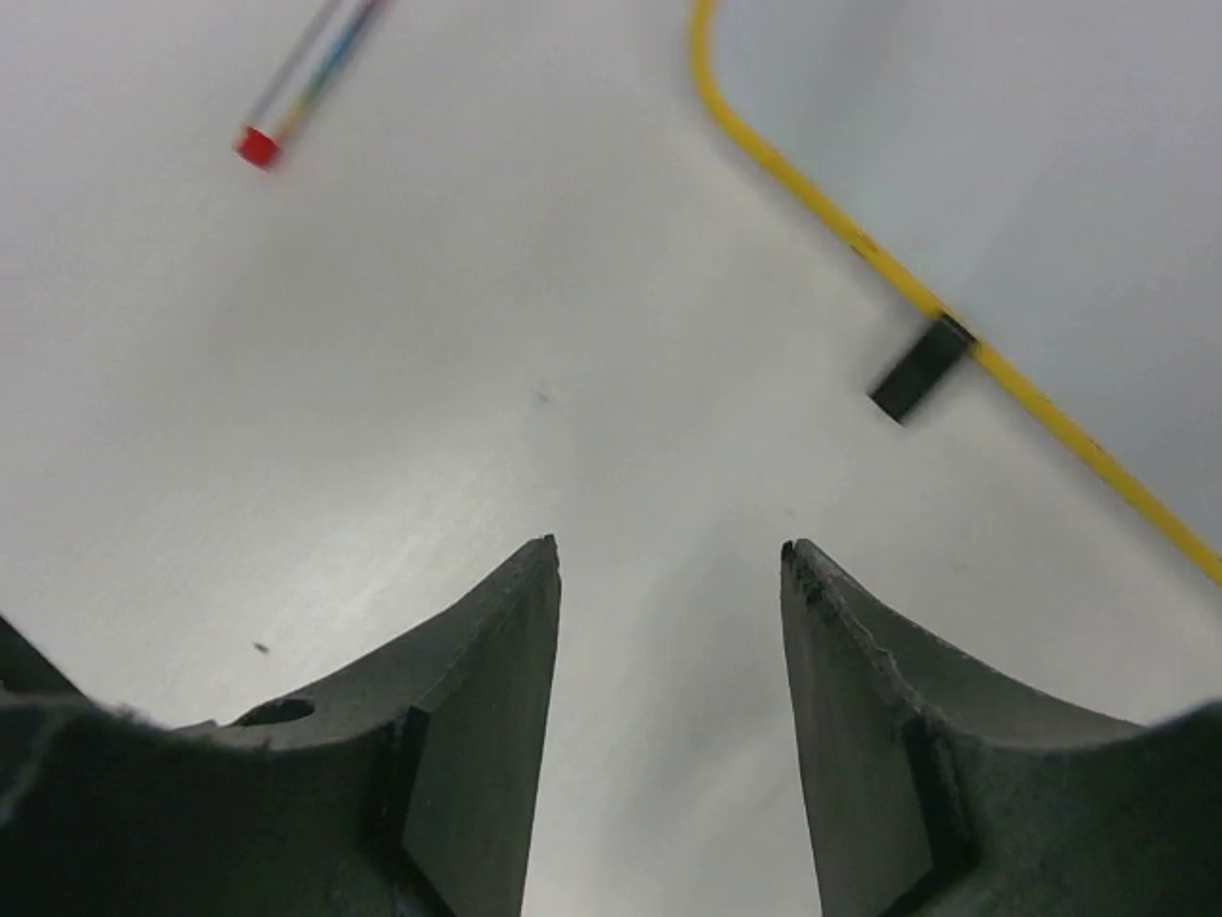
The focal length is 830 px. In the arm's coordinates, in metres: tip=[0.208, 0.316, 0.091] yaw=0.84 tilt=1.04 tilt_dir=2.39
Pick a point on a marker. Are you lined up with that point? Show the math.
Marker: at (329, 39)
Spot straight below the gripper: (662, 566)
Error right in the image ~ -0.101 m
Error up in the image ~ 0.156 m
Image right, in the arm's axes = (cos(yaw), sin(yaw)) = (cos(0.84), sin(0.84)) = (0.667, 0.745)
Image up, in the arm's axes = (-sin(yaw), cos(yaw)) = (-0.745, 0.667)
Move = error right * image right + error up * image up = -0.101 * (0.667, 0.745) + 0.156 * (-0.745, 0.667) = (-0.184, 0.029) m
New position = tip + move = (0.208, 0.316) + (-0.184, 0.029) = (0.024, 0.345) m
Distance to move = sqrt((-0.184)**2 + 0.029**2) = 0.186 m
Lined up (within 0.02 m)? 0.186 >= 0.02, so no
